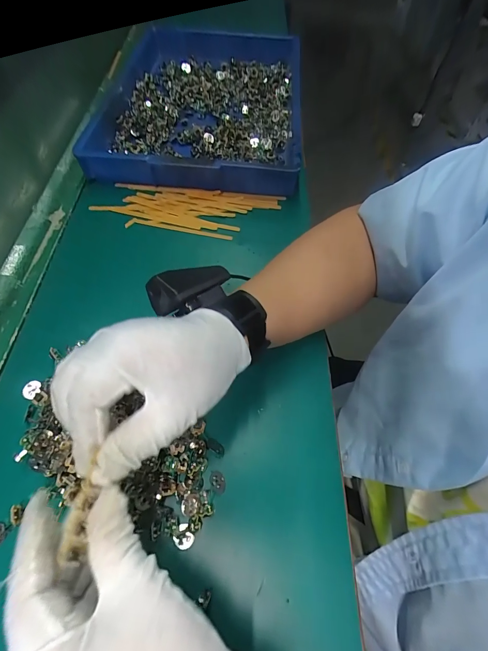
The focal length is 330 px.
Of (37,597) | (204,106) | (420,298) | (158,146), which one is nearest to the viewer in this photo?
(37,597)

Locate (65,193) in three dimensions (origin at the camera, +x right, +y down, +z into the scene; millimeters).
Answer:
(-236, -173, 432)

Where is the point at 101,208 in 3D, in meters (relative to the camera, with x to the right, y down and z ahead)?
(-0.182, -0.149, 0.418)

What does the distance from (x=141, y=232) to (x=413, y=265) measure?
30.6 centimetres

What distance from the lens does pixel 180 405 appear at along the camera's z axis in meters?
0.186

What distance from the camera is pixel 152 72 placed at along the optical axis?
589mm

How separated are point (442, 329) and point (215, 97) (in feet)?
1.722

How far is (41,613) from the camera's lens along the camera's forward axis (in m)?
0.137

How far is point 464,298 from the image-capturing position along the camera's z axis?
0.212m

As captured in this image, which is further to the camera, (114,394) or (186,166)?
(186,166)

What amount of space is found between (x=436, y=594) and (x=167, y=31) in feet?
2.760

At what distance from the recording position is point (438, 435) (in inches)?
8.61

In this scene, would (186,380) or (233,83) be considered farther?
(233,83)

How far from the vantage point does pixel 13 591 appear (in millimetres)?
142

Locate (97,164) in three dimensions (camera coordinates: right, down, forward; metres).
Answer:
(-0.186, -0.205, 0.417)

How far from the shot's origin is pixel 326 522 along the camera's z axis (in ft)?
1.158

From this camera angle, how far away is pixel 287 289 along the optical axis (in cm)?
29.6

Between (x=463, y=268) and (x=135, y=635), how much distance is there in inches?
10.64

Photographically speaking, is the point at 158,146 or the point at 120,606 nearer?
the point at 120,606

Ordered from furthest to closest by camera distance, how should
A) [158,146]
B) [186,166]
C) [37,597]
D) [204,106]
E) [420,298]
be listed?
[204,106], [158,146], [186,166], [420,298], [37,597]

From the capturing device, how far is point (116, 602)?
14.6 centimetres

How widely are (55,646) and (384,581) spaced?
231 millimetres

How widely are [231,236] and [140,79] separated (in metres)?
0.390
